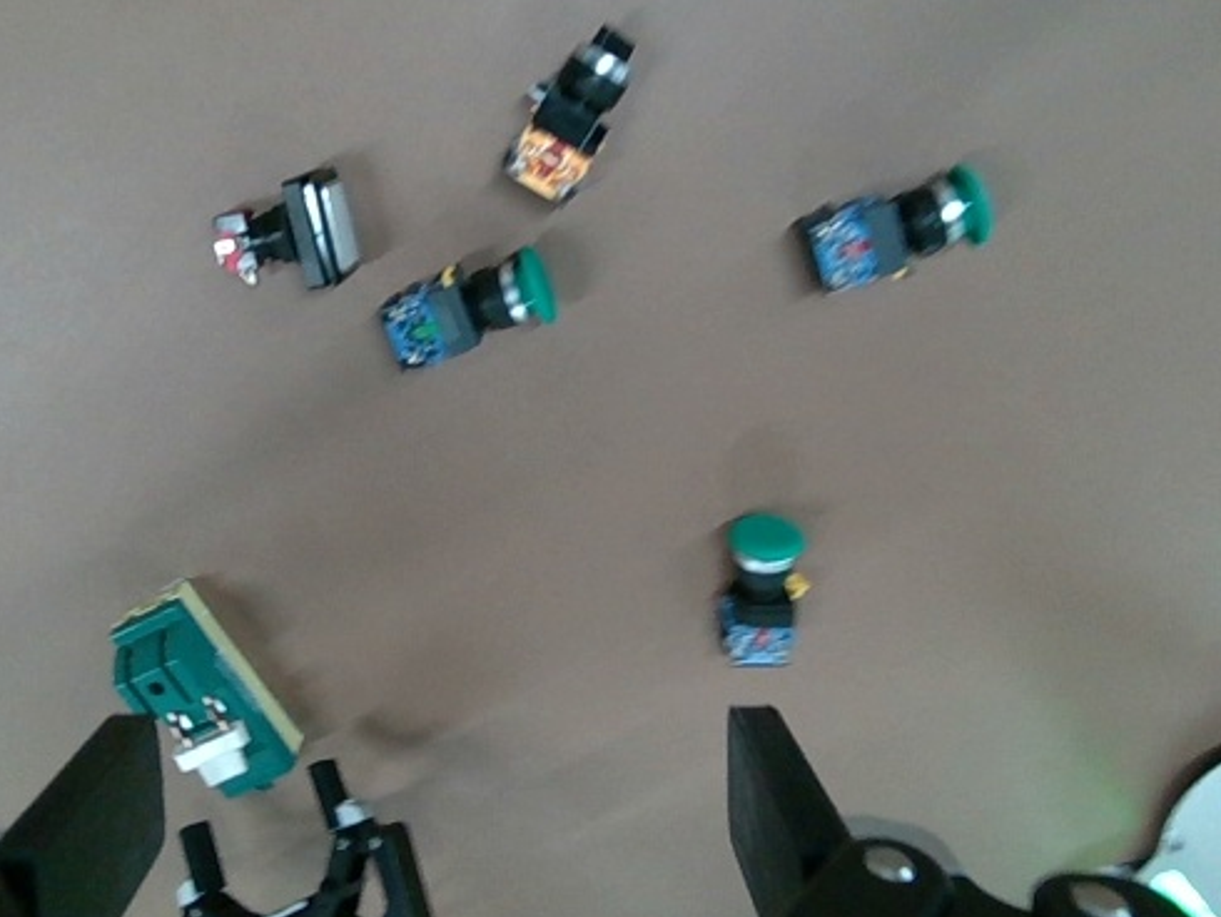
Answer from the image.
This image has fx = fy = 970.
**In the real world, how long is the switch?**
120 millimetres

